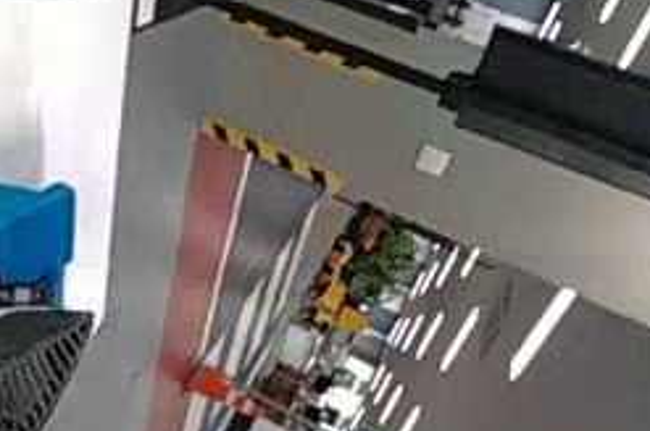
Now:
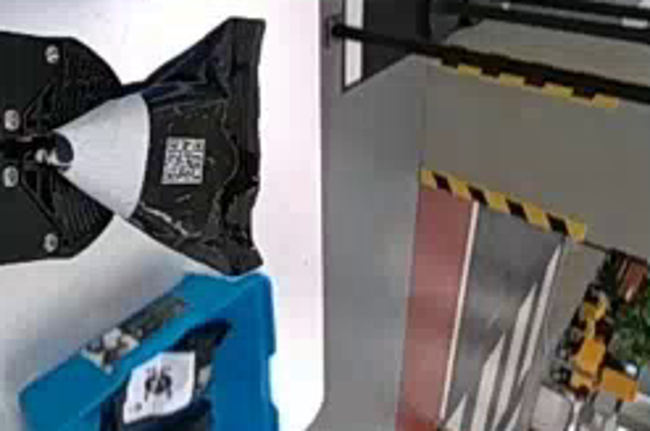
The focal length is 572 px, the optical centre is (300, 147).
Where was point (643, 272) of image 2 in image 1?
[381, 224]
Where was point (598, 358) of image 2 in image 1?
[339, 298]
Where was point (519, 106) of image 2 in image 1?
[296, 68]
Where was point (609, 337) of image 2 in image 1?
[349, 280]
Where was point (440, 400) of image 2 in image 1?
[201, 337]
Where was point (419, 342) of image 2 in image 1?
[186, 282]
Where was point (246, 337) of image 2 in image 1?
[46, 243]
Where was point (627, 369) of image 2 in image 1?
[361, 307]
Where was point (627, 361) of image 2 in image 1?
[361, 300]
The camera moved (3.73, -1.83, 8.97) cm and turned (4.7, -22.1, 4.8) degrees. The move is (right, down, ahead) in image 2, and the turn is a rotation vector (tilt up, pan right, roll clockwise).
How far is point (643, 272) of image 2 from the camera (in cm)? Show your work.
Same point in image 1: (381, 224)
Lens distortion: small
With the camera's turn undone = (381, 224) rotated by (-4.7, 22.1, -4.8) degrees = (646, 270)
Disparity in x = 646 − 643 = 3 px, too small to triangulate
Depth ≈ 914.2 cm
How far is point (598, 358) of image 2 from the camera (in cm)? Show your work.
Same point in image 1: (339, 298)
Lens distortion: small
With the camera's turn undone = (339, 298) rotated by (-4.7, 22.1, -4.8) degrees = (601, 356)
Disparity in x = 601 − 598 = 3 px, too small to triangulate
Depth ≈ 849.4 cm
